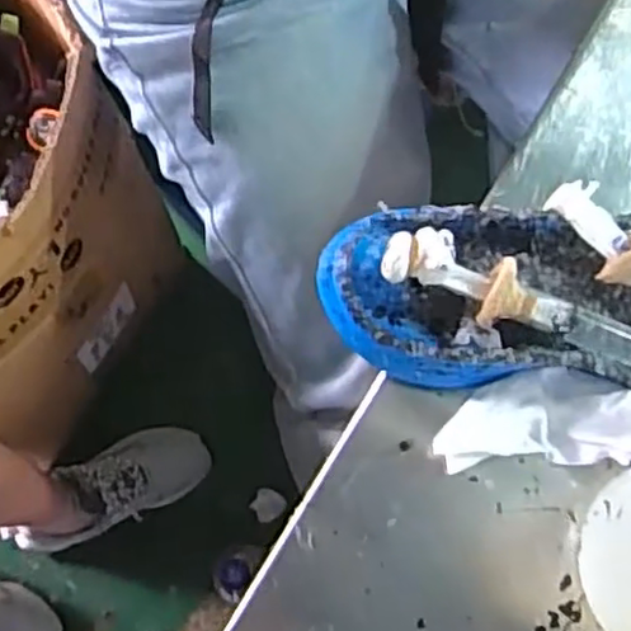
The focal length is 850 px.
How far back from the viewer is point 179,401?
3.613 feet

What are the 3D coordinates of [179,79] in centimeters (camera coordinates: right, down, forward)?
(-9.9, -17.3, 61.5)

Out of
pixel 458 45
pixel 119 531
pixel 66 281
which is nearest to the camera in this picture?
pixel 458 45

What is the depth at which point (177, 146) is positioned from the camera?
0.649 m

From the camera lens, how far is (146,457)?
3.605ft

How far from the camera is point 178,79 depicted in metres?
0.617

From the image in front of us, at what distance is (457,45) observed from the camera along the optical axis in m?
0.616

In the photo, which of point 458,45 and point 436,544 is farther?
point 458,45

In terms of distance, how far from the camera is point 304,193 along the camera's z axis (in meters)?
0.654

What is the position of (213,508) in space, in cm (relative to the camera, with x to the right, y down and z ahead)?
(-12.6, 23.9, 107.6)

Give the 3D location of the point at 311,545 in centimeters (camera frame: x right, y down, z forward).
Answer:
(-0.2, 10.7, 40.3)

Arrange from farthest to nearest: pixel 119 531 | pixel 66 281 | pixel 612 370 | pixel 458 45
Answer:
pixel 119 531
pixel 66 281
pixel 458 45
pixel 612 370

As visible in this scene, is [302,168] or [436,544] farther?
[302,168]

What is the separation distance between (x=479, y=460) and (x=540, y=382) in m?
0.048

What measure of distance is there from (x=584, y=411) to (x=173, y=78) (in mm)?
385

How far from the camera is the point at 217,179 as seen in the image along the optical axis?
25.94 inches

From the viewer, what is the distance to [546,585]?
15.76 inches

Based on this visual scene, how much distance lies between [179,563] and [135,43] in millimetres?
670

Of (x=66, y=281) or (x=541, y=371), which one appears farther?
(x=66, y=281)

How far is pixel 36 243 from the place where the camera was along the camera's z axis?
716mm

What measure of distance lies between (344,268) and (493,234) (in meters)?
0.080

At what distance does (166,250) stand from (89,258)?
0.321m

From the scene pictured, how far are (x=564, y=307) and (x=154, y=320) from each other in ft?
2.523
